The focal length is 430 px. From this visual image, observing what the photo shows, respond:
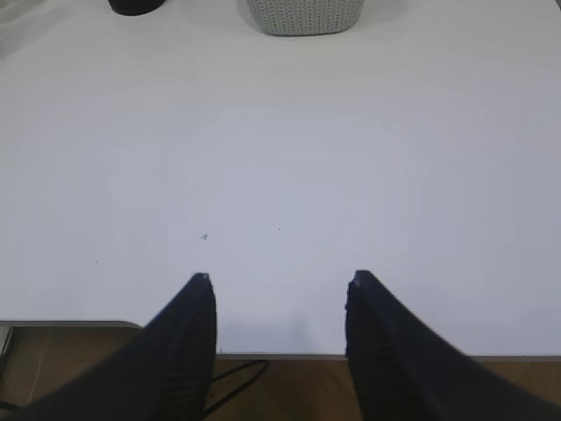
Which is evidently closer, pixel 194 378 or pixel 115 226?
pixel 194 378

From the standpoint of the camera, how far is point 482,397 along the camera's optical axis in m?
0.06

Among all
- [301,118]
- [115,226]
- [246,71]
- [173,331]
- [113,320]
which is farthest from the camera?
[246,71]

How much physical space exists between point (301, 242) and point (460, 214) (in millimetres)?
137

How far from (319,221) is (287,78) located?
0.19 meters

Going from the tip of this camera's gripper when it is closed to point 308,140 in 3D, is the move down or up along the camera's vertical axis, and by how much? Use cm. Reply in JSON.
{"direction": "up", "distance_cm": 7.8}

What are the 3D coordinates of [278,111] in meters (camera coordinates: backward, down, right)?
(-0.452, -0.086, -0.004)

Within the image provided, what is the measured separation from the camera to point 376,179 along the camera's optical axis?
395 mm

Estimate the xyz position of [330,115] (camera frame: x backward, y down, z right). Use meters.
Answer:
(-0.443, -0.081, 0.050)

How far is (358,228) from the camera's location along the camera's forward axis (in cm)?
36.9

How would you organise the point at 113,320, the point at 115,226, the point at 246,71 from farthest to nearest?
the point at 246,71 > the point at 115,226 > the point at 113,320

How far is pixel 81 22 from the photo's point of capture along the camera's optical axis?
22.34 inches

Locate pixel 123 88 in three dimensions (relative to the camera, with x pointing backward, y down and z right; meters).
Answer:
(-0.491, -0.120, -0.181)

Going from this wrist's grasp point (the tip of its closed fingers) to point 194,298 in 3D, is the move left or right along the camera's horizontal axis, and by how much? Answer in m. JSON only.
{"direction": "left", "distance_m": 0.019}

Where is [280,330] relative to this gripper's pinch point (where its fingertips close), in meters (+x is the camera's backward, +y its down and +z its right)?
(-0.206, 0.078, -0.001)

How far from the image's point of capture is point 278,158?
41.7cm

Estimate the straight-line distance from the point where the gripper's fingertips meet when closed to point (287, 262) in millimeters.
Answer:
237

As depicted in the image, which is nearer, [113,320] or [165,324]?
[165,324]

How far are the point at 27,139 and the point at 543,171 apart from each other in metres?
0.51

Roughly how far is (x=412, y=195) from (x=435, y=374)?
32.6 cm

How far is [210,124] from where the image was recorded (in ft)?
1.47

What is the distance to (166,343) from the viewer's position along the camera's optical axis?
0.269ft

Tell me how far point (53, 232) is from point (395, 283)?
301mm

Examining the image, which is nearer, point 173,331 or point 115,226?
point 173,331

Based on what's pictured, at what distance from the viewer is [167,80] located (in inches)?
19.40

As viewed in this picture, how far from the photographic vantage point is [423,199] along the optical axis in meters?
0.38

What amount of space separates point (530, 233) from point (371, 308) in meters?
0.32
